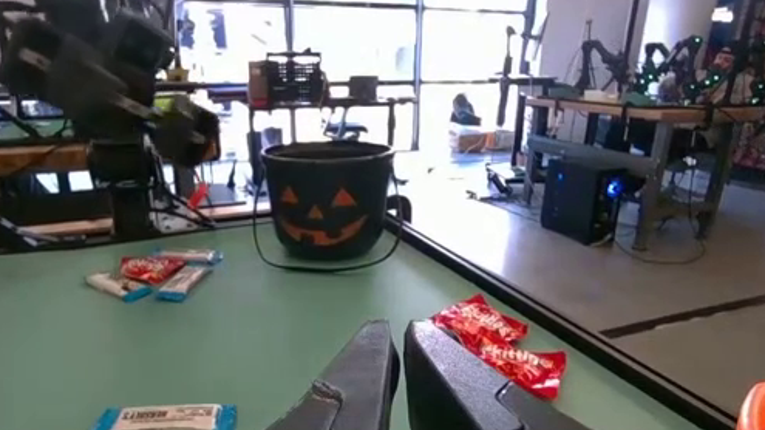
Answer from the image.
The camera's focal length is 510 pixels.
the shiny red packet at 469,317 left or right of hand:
Right
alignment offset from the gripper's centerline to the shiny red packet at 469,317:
Right: 86 mm, then down: 147 mm
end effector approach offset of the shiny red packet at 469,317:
308 mm
